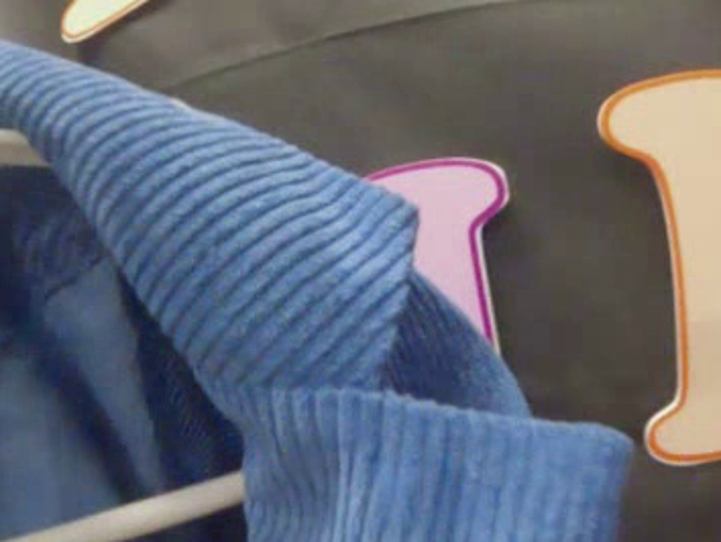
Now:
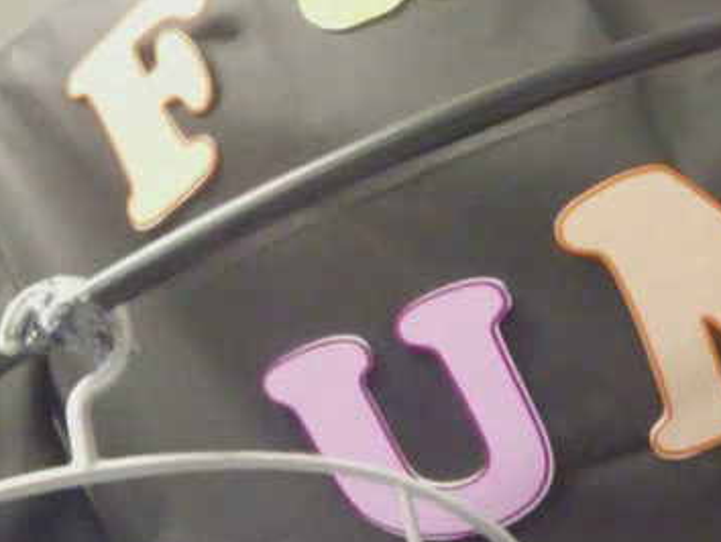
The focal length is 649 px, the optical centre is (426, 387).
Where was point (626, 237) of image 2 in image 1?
[690, 148]
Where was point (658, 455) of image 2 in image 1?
[643, 456]
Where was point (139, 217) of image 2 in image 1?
[73, 26]
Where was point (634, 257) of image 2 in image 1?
[693, 177]
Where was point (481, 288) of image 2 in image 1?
[473, 172]
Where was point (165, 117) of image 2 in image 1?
out of view
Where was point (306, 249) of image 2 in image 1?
[253, 90]
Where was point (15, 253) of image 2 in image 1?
out of view
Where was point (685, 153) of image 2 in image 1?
out of view
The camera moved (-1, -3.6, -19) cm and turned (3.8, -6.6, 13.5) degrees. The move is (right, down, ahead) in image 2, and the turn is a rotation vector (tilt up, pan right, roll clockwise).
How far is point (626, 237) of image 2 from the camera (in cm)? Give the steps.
In image 1: (690, 148)
Lens distortion: too large to triangulate
Depth by eye ≈ 57.0 cm
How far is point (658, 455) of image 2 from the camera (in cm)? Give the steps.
In image 1: (643, 456)
Lens distortion: too large to triangulate
Depth by eye ≈ 62.7 cm
